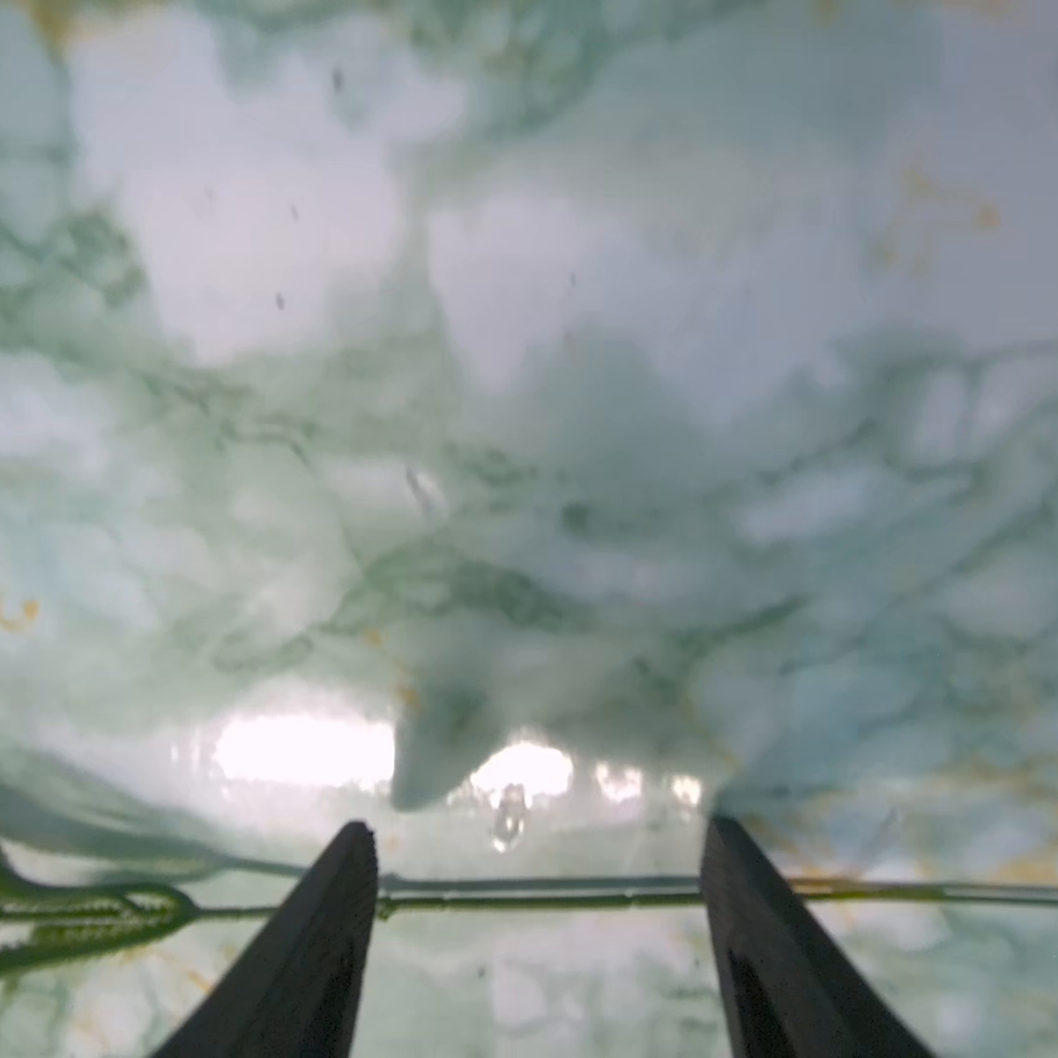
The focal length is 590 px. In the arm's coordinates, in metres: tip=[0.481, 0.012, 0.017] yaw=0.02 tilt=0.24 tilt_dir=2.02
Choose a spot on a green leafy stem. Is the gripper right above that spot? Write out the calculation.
Green leafy stem: pixel (18, 905)
Where the gripper would land: (529, 836)
Offset right in the picture ≈ -0.103 m
Offset up in the picture ≈ -0.027 m
Picture right, in the arm's axes = (cos(yaw), sin(yaw)) = (cos(0.02), sin(0.02)) = (1.000, 0.020)
Picture up, in the arm's axes = (-sin(yaw), cos(yaw)) = (-0.020, 1.000)
Move = offset right × picture right + offset up × picture up = -0.103 × (1.000, 0.020) + (-0.027) × (-0.020, 1.000) = (-0.102, -0.029) m
New position = tip + move = (0.481, 0.012) + (-0.102, -0.029) = (0.379, -0.017) m
Length of the move = √((-0.102)² + (-0.029)²) = 0.106 m
Lined up (within 0.02 m)? 0.106 ≥ 0.02, so no
